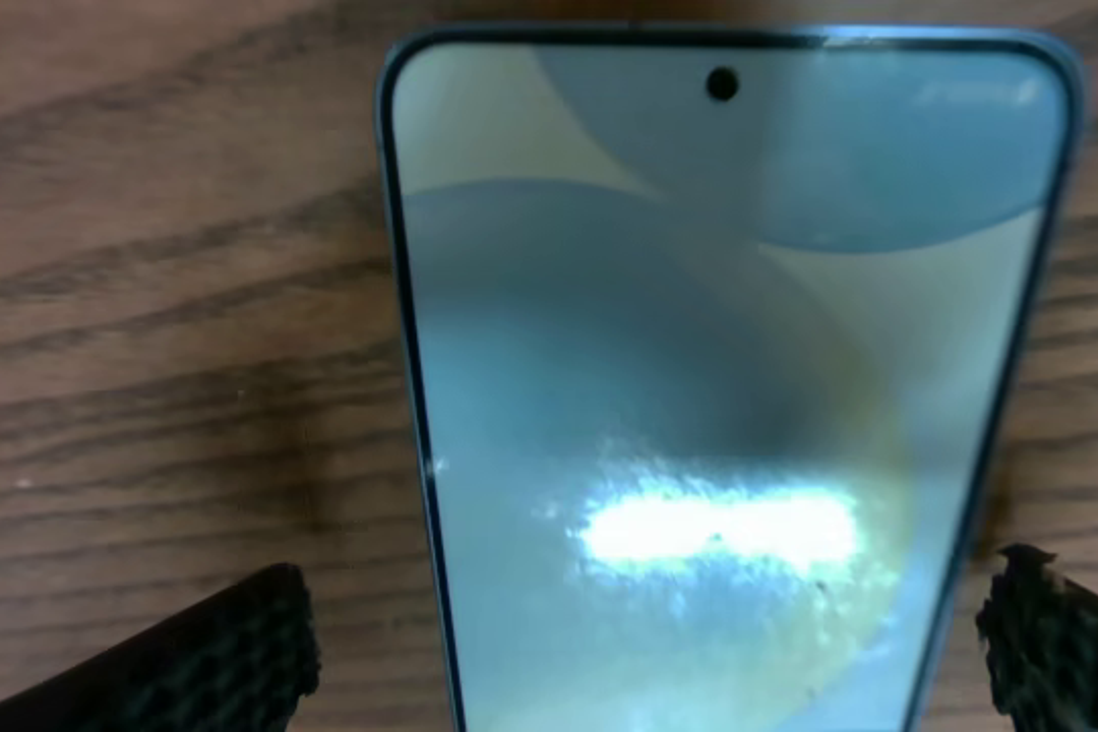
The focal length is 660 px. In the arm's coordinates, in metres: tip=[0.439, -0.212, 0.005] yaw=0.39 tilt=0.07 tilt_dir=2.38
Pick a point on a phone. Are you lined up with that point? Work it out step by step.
Phone: pixel (720, 216)
Where the gripper would land: (624, 594)
Offset right in the picture ~ 0.011 m
Offset up in the picture ~ 0.055 m
Picture right, in the arm's axes = (cos(yaw), sin(yaw)) = (cos(0.39), sin(0.39)) = (0.925, 0.380)
Picture up, in the arm's axes = (-sin(yaw), cos(yaw)) = (-0.380, 0.925)
Move = offset right * picture right + offset up * picture up = 0.011 * (0.925, 0.380) + 0.055 * (-0.380, 0.925) = (-0.011, 0.055) m
Target = tip + move = (0.439, -0.212) + (-0.011, 0.055) = (0.428, -0.157) m
Distance to move = sqrt((-0.011)**2 + 0.055**2) = 0.056 m
Lined up (within 0.02 m)? 0.056 >= 0.02, so no
